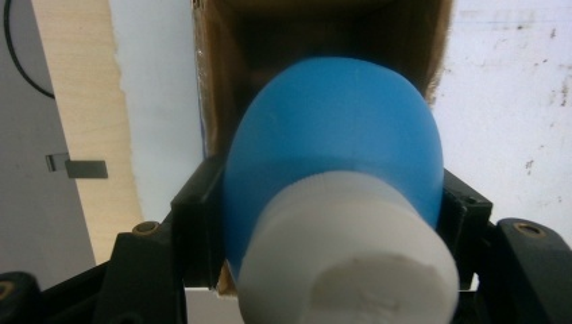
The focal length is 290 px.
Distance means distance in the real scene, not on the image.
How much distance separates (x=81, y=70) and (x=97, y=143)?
0.236 ft

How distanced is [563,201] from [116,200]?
1.600 ft

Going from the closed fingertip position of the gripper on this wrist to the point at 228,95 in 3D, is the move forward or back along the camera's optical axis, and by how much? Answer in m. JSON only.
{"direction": "forward", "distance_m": 0.043}

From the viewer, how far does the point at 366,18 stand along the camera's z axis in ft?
0.712

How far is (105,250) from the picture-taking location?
13.45 inches

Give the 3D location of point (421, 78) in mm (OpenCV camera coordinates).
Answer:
(58, -35, 124)

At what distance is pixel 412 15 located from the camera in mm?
134

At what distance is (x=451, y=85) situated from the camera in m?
0.277

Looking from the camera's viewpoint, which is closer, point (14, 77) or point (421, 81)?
point (421, 81)

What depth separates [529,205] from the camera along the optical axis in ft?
1.038

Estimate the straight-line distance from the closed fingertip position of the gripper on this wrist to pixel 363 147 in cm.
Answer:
4.2

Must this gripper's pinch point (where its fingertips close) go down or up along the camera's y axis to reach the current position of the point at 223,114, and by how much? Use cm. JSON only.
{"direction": "up", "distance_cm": 2.9}

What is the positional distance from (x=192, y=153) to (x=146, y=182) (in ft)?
0.200

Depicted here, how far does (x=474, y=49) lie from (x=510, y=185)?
15.1cm

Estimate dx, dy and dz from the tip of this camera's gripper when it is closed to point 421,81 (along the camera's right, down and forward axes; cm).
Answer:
(4.7, -4.1, 1.1)

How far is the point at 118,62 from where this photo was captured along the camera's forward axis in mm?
256

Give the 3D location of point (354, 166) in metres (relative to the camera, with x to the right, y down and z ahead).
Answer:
(0.017, 0.001, 0.071)

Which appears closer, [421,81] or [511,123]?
[421,81]

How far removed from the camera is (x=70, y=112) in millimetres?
288

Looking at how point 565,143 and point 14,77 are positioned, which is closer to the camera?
point 565,143

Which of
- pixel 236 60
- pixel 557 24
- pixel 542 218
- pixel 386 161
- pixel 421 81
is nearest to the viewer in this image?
pixel 386 161

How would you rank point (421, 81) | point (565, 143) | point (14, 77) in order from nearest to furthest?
point (421, 81) < point (565, 143) < point (14, 77)

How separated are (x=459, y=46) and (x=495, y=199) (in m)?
0.168

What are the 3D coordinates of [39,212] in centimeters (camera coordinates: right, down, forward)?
(-76.6, 16.0, 90.6)

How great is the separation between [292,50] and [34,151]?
3.072 ft

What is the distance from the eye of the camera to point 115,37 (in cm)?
25.0

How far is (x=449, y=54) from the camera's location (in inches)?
10.58
